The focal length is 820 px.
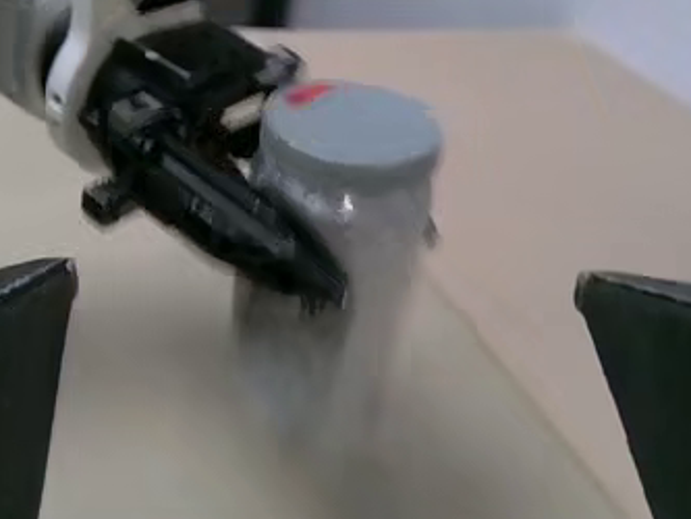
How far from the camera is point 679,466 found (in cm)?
8.8

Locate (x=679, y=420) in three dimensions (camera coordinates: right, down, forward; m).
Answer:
(0.034, 0.016, 0.088)

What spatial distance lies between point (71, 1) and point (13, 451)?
0.640 feet

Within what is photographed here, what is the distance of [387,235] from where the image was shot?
239mm

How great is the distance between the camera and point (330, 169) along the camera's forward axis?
22.7 cm

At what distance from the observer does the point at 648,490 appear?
9.6cm

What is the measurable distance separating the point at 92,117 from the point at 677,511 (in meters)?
0.211

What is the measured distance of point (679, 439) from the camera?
88 mm

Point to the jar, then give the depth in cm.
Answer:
[343, 223], 23.1 cm

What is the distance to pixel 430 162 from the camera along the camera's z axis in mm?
234

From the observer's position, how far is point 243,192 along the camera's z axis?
0.764 feet

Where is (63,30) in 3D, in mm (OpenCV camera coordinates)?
(-94, -76, 261)

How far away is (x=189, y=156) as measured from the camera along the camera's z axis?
0.236 meters
